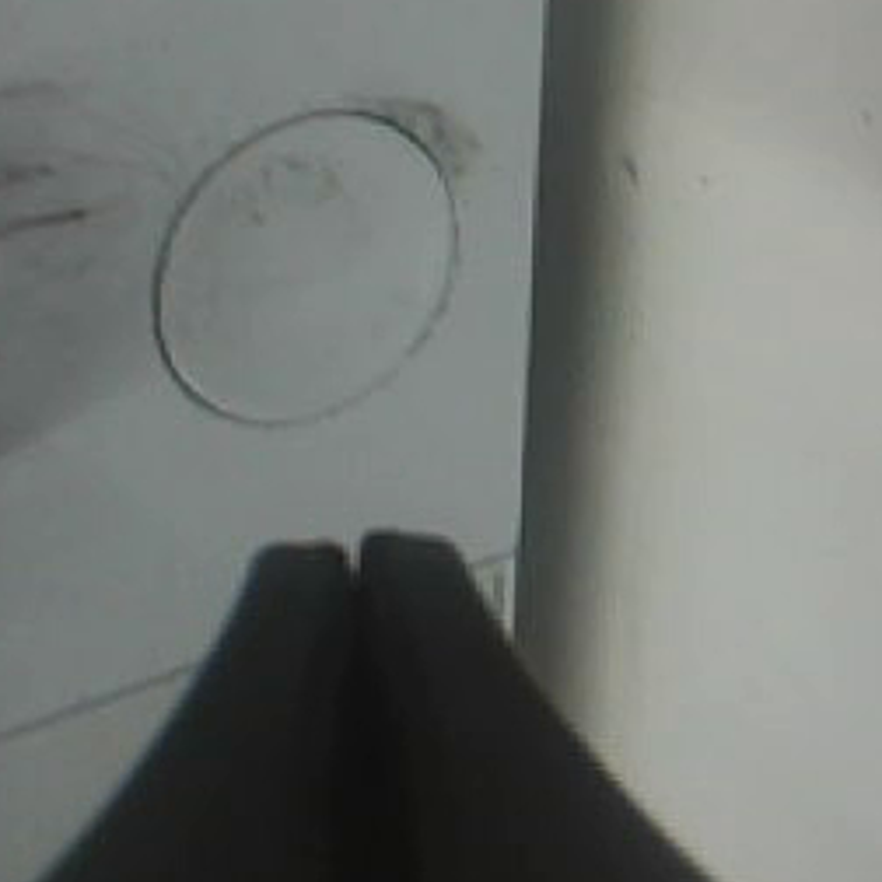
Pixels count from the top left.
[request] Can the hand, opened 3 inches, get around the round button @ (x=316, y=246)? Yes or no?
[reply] yes
